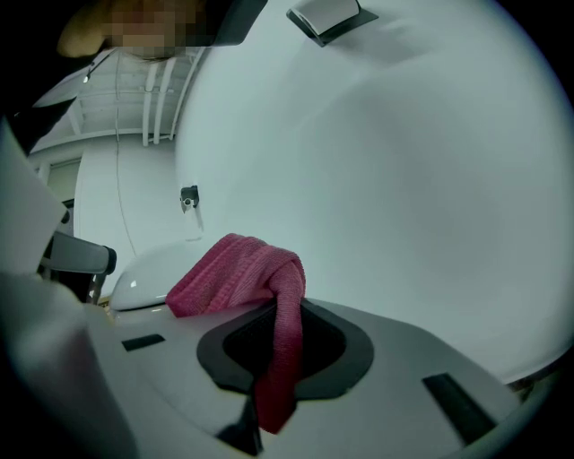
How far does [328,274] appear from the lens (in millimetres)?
269

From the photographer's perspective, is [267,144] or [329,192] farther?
[267,144]

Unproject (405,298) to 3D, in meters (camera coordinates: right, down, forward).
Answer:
(0.198, 0.113, 0.171)

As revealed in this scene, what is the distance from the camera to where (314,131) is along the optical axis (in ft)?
0.749

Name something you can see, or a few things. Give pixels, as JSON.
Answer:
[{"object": "cloth", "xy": [238, 273]}]

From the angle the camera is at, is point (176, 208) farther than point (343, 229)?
Yes

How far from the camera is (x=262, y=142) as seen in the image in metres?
0.328

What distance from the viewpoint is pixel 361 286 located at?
0.735ft

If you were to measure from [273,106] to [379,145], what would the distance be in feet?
0.941

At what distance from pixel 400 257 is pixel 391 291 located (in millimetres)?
65

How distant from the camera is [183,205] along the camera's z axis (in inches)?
30.38

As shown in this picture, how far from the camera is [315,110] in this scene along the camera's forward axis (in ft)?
0.706

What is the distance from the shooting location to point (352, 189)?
20.8 cm

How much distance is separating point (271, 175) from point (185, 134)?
59.16 inches

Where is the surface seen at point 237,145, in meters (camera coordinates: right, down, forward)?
(-0.178, -0.297, 0.411)

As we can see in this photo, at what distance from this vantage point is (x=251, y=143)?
358mm

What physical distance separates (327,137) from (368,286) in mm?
282

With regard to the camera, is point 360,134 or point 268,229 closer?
point 360,134
